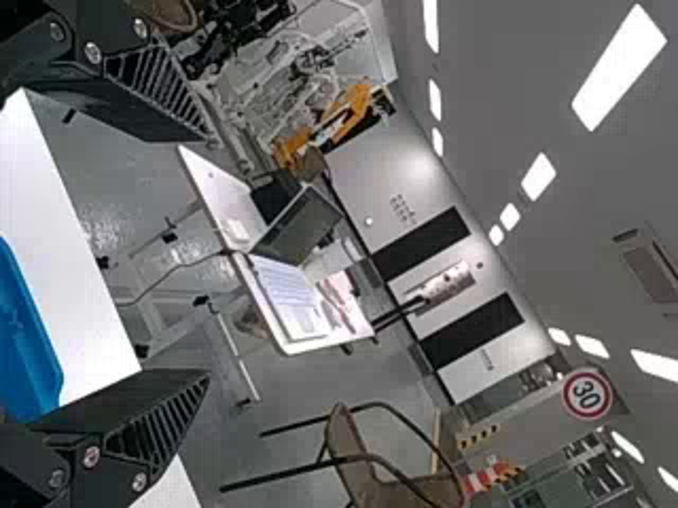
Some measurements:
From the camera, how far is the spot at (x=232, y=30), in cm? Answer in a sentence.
In this image, the depth of the spot at (x=232, y=30) is roughly 310.9 cm.
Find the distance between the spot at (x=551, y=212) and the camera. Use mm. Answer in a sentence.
From the lens, the spot at (x=551, y=212) is about 5261 mm away.
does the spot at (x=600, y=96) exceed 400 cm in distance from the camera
no
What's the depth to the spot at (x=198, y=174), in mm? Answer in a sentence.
In this image, the depth of the spot at (x=198, y=174) is roughly 1179 mm.
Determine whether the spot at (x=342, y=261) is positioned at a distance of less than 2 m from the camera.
yes
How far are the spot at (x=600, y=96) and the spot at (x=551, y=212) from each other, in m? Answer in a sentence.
In the real scene, the spot at (x=600, y=96) and the spot at (x=551, y=212) are separated by 2.517 m, point to point.
